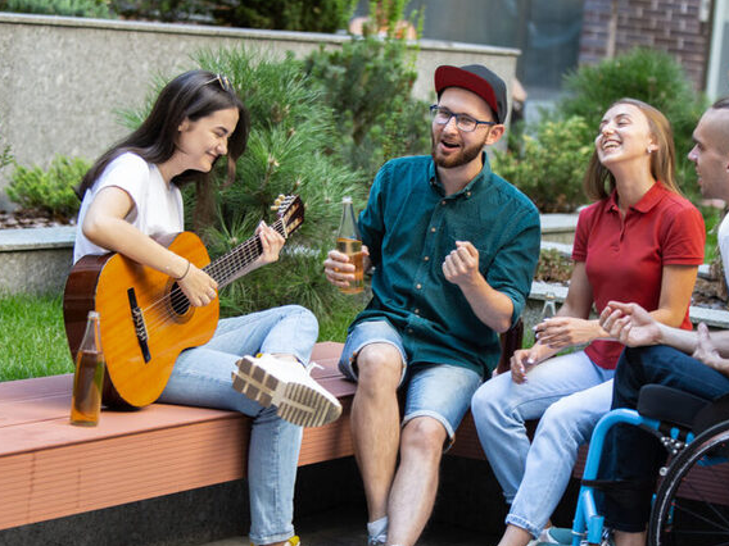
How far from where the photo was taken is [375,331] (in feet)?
14.8

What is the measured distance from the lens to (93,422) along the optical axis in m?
3.82

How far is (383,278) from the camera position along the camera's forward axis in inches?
186

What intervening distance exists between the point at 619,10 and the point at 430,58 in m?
5.84

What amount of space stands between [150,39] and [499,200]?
15.1ft

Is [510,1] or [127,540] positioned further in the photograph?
[510,1]

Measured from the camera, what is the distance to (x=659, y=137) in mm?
4480

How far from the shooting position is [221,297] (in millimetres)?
6393

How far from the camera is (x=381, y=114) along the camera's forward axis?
8.66 m

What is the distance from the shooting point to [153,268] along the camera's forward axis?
13.3 ft

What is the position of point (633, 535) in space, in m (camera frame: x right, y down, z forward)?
(0.78, 0.76, 4.18)

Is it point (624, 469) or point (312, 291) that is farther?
point (312, 291)

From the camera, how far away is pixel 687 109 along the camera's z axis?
11.7 meters

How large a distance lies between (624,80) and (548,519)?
8.01 metres

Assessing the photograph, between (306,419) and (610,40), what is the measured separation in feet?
41.3

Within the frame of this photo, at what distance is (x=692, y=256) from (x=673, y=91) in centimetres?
785

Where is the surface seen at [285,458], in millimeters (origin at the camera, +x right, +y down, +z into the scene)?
(-222, 522, 4112)

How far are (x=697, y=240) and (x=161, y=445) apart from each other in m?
1.69

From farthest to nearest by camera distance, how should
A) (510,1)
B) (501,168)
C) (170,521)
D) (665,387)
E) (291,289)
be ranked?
(510,1), (501,168), (291,289), (170,521), (665,387)

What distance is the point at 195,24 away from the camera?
9.89 meters

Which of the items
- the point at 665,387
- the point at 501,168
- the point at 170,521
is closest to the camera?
the point at 665,387

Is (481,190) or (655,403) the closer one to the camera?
(655,403)

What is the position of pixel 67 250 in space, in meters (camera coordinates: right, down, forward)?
(-1.35, -0.10, 6.72)
